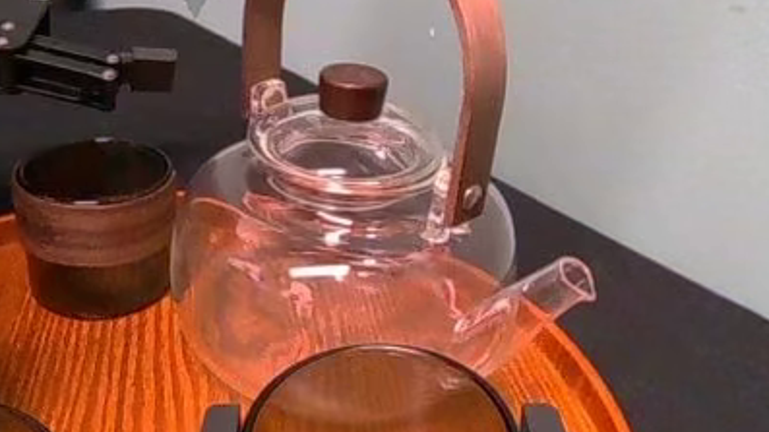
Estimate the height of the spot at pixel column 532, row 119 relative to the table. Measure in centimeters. approx. 4.5 cm
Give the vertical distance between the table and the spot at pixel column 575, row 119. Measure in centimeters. approx. 5.6 cm
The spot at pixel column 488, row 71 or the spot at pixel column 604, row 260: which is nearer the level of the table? the spot at pixel column 604, row 260
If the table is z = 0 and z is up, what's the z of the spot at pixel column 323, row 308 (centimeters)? approx. 5.5 cm
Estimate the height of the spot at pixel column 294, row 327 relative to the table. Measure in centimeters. approx. 4.6 cm
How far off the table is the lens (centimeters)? approx. 21.2 cm
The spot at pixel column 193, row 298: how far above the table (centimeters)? approx. 4.0 cm
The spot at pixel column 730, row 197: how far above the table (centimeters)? approx. 4.9 cm
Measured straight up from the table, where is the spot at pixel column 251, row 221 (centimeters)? approx. 7.3 cm
